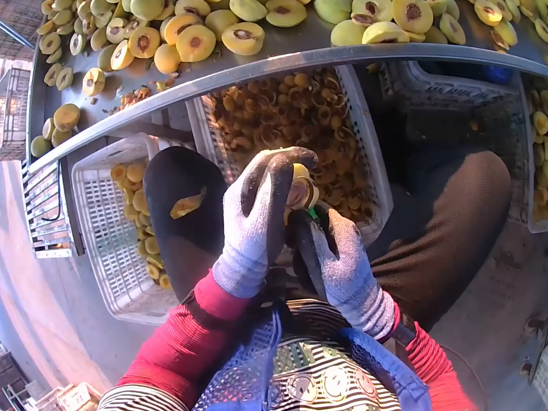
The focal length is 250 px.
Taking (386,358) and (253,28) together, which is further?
(253,28)

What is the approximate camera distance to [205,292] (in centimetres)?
24.0

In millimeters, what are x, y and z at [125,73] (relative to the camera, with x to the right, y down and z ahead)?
(-278, -260, 369)

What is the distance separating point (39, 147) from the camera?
39.8 centimetres

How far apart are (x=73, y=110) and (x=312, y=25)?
501 millimetres

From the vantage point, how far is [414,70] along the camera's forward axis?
40.2 cm

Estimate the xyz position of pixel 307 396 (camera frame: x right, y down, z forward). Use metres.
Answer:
(0.038, 0.181, 0.185)

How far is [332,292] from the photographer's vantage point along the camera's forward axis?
0.219 m

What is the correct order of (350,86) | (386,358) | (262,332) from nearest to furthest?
(386,358) → (262,332) → (350,86)

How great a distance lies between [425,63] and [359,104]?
0.178 metres

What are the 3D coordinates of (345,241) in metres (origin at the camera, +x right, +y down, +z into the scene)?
(0.067, 0.033, 0.223)

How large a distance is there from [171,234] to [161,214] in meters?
0.037

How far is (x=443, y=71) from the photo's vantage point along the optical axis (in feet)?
1.185

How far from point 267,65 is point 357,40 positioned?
0.130 m

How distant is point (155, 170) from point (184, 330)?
0.273 meters

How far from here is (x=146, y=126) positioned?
0.658m

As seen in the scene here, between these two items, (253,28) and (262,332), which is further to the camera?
(253,28)

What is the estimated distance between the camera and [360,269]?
22.2cm

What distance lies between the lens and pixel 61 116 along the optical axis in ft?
1.164

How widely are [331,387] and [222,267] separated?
0.168m

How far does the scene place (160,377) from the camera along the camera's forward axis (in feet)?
0.698

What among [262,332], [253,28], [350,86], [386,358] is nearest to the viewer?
[386,358]

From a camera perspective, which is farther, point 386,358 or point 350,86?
point 350,86
